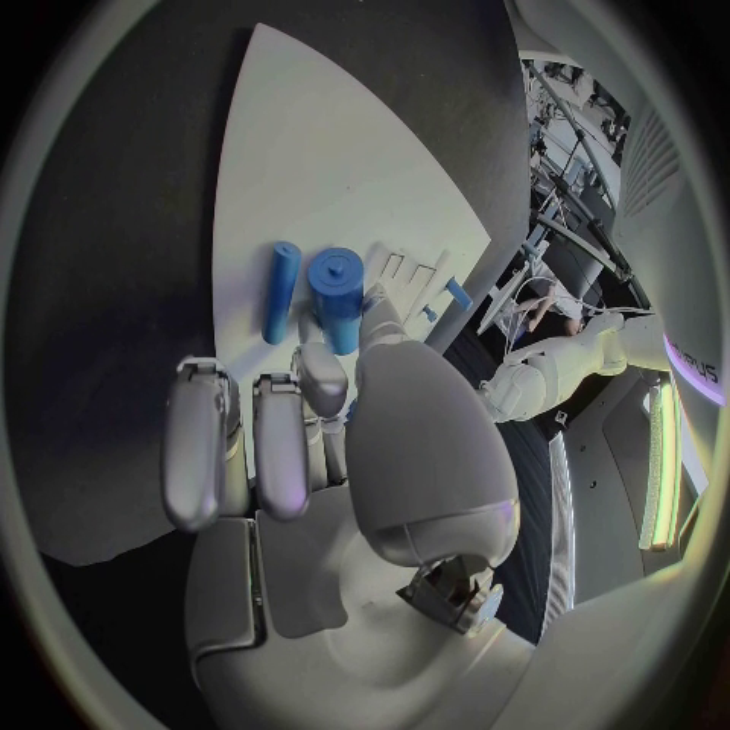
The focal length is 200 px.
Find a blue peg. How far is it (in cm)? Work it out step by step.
Pixel: (280, 291)
Opposite edges: (271, 344), (289, 244)
Apparent size = √((289 − 271)² + (344 − 244)²) = 102 px
Actual size ≈ 4.9 cm
Distance from the camera = focal length × actual size / apparent size = 200 × 4.9 / 102 = 9.6 cm
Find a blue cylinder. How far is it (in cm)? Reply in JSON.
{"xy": [339, 297], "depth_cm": 10.6}
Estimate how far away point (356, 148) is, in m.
0.083
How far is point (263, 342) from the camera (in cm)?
13.3
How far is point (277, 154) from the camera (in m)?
0.066
